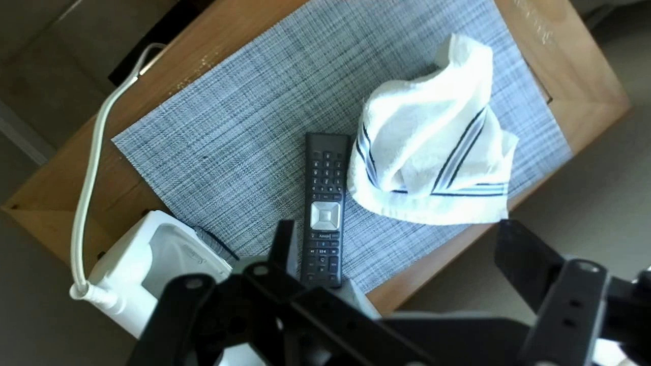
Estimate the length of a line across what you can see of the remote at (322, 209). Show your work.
Real span ≈ 4.5 cm
Edge pixels: (305, 209), (344, 211)
Span in pixels = sqrt((344 - 305)^2 + (211 - 209)^2) = 39 px
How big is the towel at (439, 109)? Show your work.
Real span ≈ 21.3 cm
Edge pixels: (423, 224), (450, 34)
Span in pixels = sqrt((450 - 423)^2 + (224 - 34)^2) = 192 px
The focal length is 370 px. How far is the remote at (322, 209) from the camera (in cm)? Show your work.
Depth = focal length * real span / span in pixels = 370 * 4.5 / 39 = 42.7 cm
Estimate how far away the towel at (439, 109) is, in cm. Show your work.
Depth = focal length * real span / span in pixels = 370 * 21.3 / 192 = 41.0 cm
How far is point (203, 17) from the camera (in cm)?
40.6
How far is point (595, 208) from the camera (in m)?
0.44
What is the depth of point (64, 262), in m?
0.45
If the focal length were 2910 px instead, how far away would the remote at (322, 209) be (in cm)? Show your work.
Depth = focal length * real span / span in pixels = 2910 * 4.5 / 39 = 335.8 cm
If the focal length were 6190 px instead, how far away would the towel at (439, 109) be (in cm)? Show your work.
Depth = focal length * real span / span in pixels = 6190 * 21.3 / 192 = 686.7 cm
